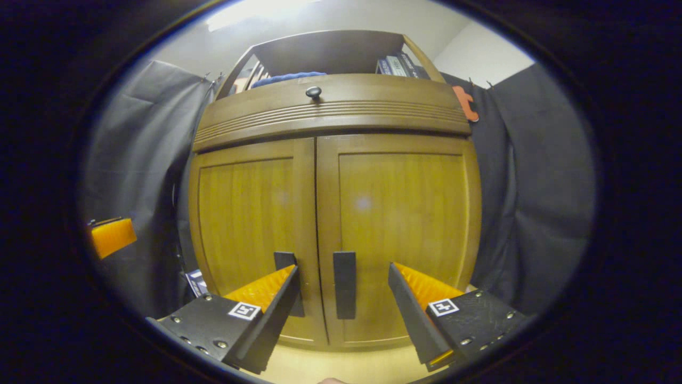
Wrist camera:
The distance from the camera to the spot at pixel (324, 226) is 10 inches.
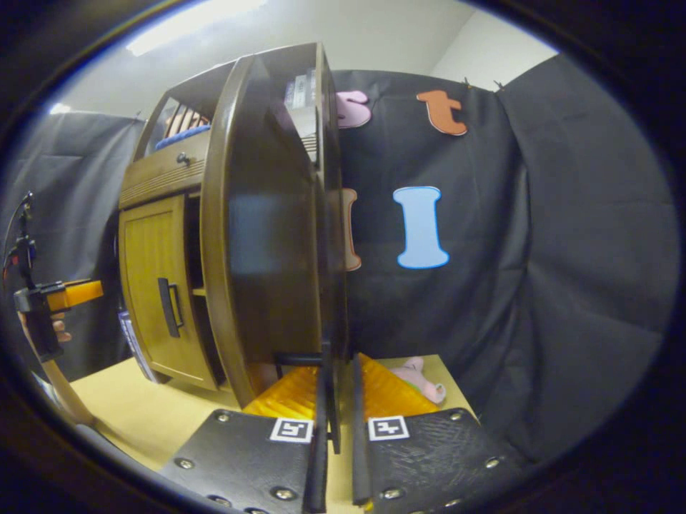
The distance from the camera to the spot at pixel (405, 238) is 28 inches.
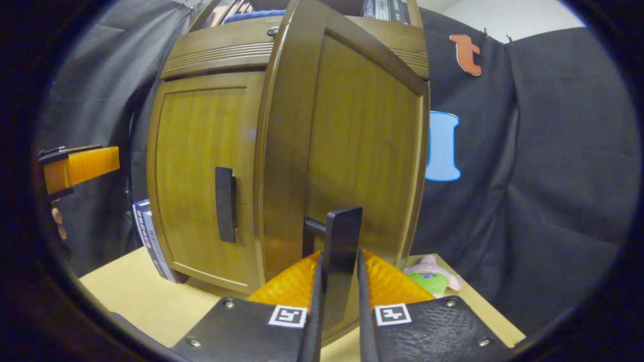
The distance from the camera to the spot at pixel (232, 247) is 14 inches.
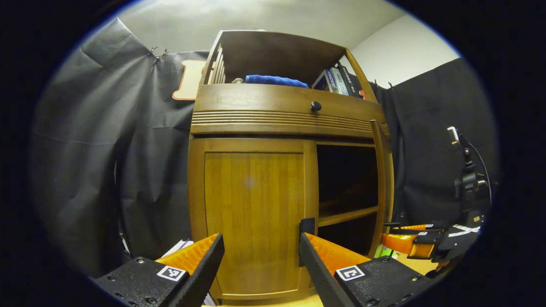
The distance from the camera to the spot at pixel (352, 135) is 14 inches.
